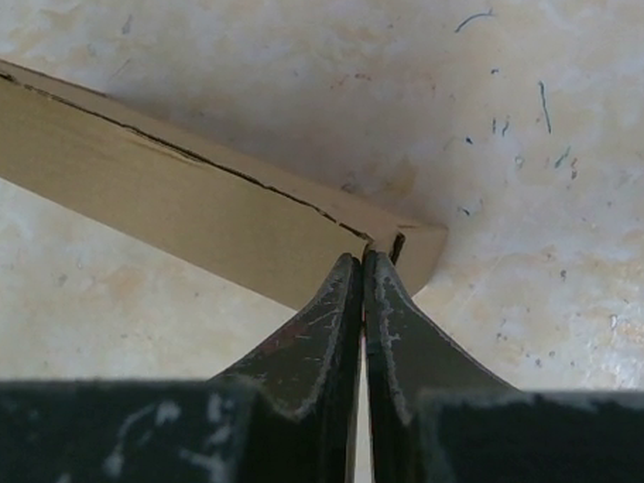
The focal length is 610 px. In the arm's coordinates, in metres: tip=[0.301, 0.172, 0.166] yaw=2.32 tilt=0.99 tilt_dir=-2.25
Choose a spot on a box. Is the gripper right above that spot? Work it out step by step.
Box: pixel (253, 222)
Going straight down, the gripper lands at: (425, 257)
Offset right in the image ≈ -0.035 m
Offset up in the image ≈ 0.011 m
Image right, in the arm's axes = (cos(yaw), sin(yaw)) = (cos(2.32), sin(2.32)) = (-0.681, 0.732)
Image up, in the arm's axes = (-sin(yaw), cos(yaw)) = (-0.732, -0.681)
Move = offset right * image right + offset up * image up = -0.035 * (-0.681, 0.732) + 0.011 * (-0.732, -0.681) = (0.016, -0.033) m
Goal = tip + move = (0.301, 0.172) + (0.016, -0.033) = (0.317, 0.139) m
Length of the move = sqrt(0.016^2 + (-0.033)^2) = 0.037 m
Lined up (within 0.02 m)? 0.037 >= 0.02, so no
